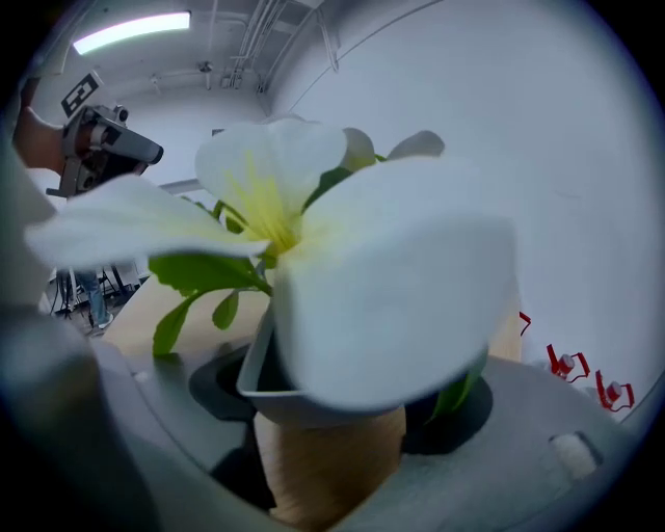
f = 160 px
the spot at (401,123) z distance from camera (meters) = 0.603
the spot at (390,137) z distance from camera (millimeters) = 682
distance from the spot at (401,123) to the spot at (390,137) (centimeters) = 9.8
